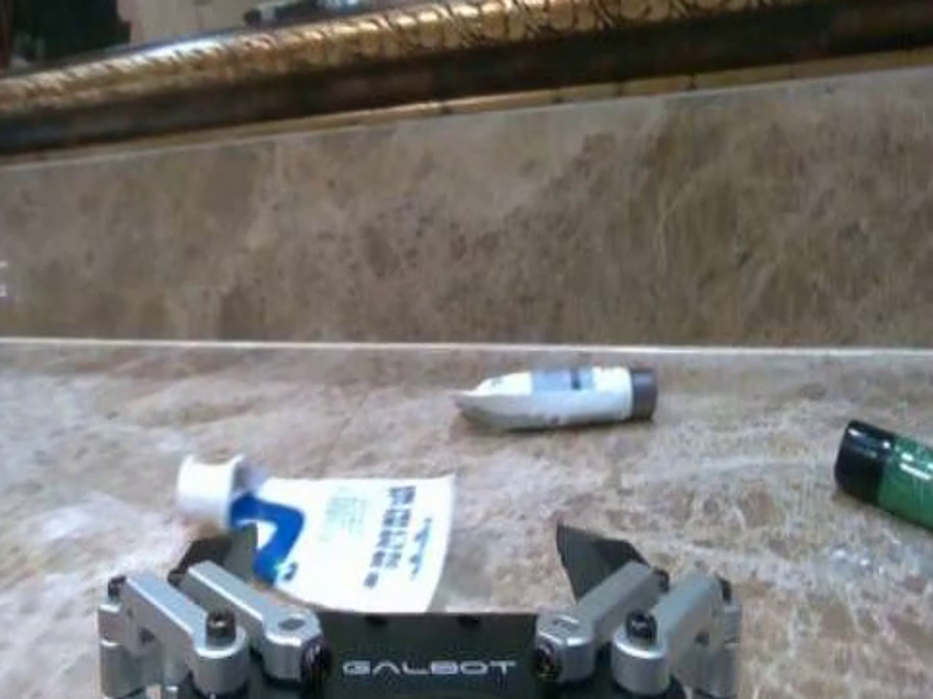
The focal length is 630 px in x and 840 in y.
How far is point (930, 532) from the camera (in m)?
0.26
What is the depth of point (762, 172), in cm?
35.8
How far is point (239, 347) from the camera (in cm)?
50.4
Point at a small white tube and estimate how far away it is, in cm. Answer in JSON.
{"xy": [554, 393], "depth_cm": 34.6}
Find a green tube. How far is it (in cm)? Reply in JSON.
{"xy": [910, 476], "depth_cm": 25.8}
